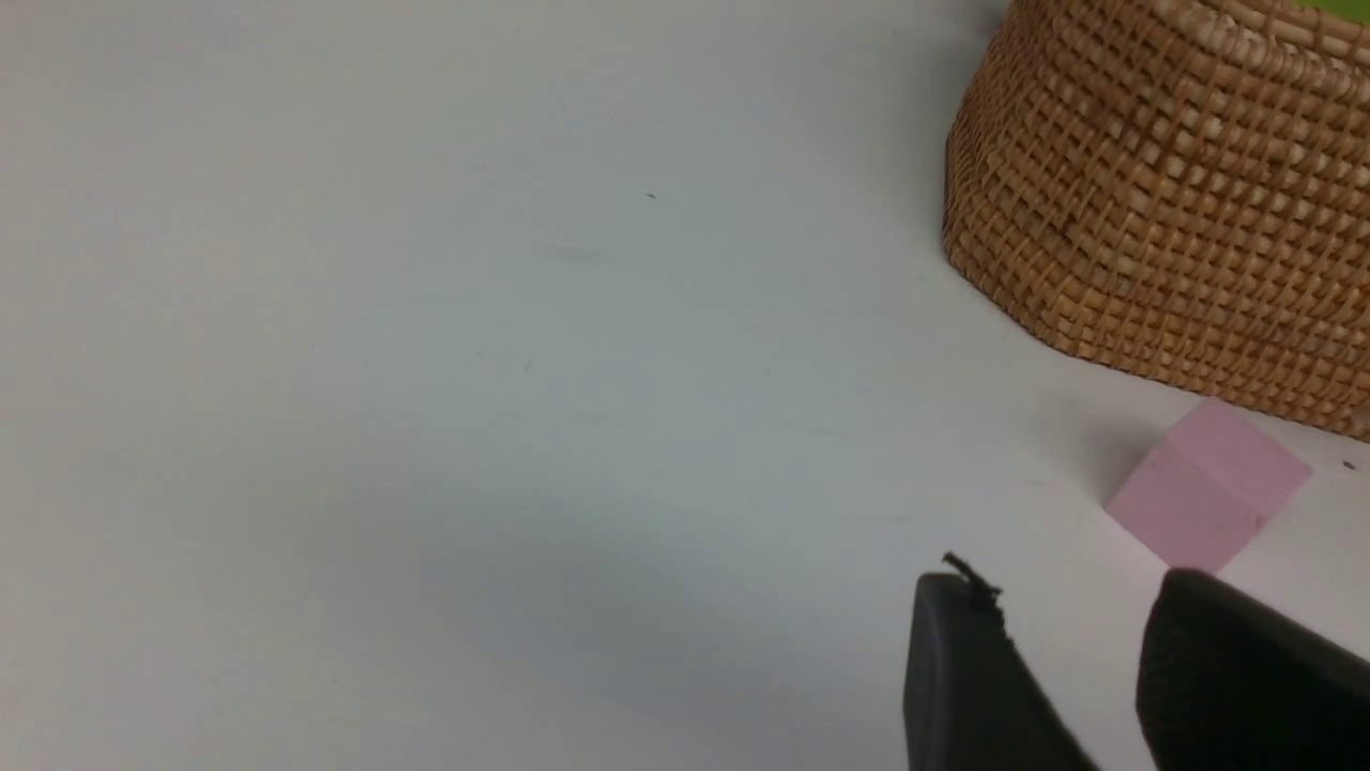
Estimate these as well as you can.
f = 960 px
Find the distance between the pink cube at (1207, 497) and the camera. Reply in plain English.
From the lens, the pink cube at (1207, 497) is about 0.279 m away.

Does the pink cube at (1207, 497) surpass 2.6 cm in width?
yes

